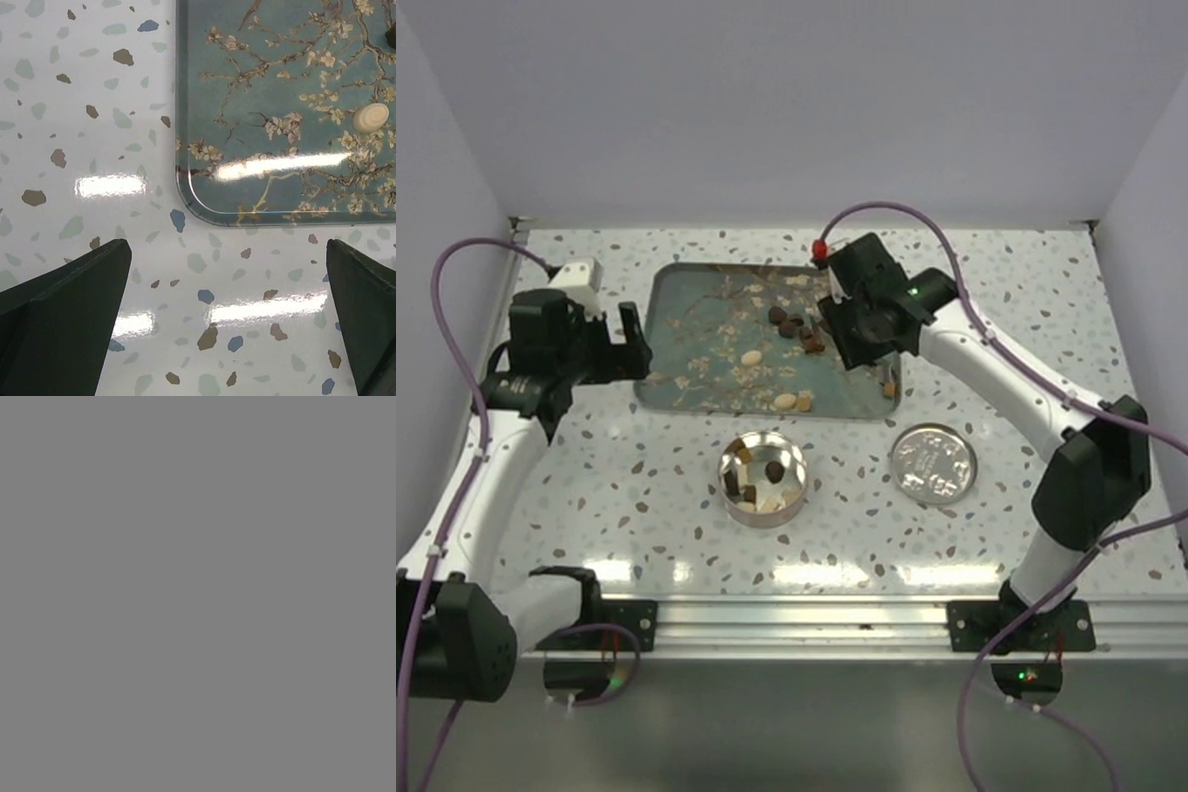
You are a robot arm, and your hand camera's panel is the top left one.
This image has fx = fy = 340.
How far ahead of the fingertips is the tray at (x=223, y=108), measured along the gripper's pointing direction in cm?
18.8 cm.
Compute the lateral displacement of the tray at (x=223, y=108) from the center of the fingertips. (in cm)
1.1 cm to the left.
